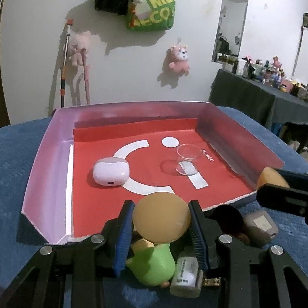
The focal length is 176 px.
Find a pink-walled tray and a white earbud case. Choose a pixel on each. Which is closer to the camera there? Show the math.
Pink-walled tray: at (43, 178), depth ~ 17.9 cm
White earbud case: at (110, 173), depth ~ 22.8 cm
Comparison: 17.9 < 22.8
Closer: pink-walled tray
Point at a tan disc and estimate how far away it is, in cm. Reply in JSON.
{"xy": [161, 217], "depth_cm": 10.8}
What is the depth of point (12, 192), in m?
0.193
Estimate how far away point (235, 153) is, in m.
0.310
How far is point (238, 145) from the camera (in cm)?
30.2
